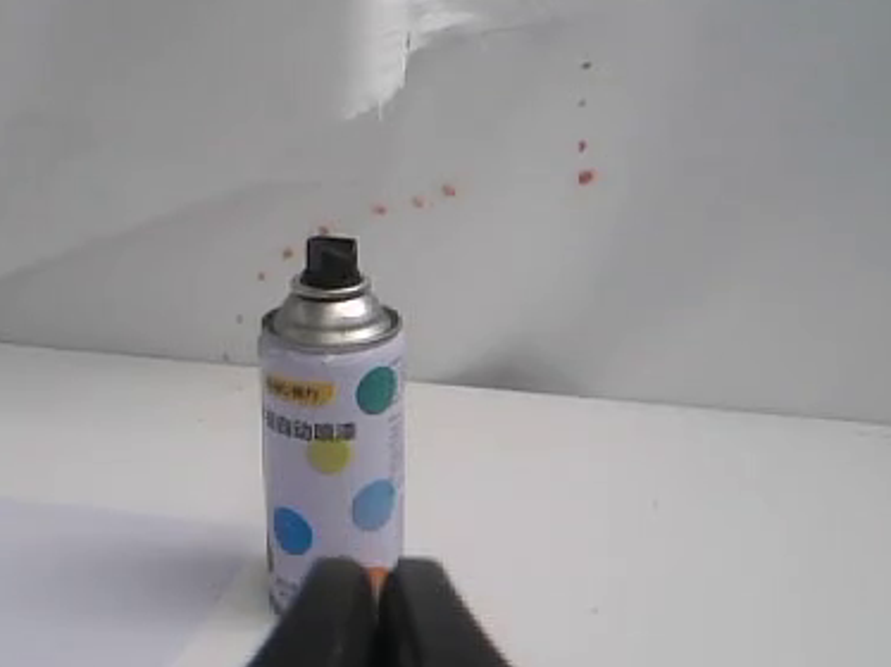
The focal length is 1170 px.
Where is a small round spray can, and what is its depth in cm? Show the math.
Location: (329, 346)
Opposite edges: (263, 424), (401, 424)
Span in pixels = 401 - 263 = 138 px
Real span ~ 5.6 cm
Distance = focal length * real span / span in pixels = 1170 * 5.6 / 138 = 47.5 cm
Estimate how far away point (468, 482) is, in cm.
63.4
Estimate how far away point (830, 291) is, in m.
0.674
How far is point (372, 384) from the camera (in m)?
0.460
